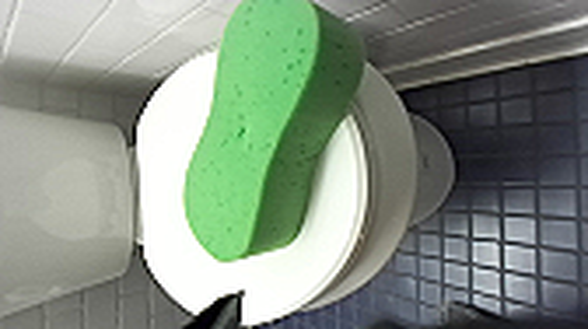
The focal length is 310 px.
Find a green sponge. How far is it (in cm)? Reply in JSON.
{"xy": [292, 68], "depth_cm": 21.6}
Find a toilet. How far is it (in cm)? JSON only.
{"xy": [85, 204], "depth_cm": 56.8}
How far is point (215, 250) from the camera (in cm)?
27.7
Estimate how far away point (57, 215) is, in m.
0.538
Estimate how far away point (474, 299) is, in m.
0.596
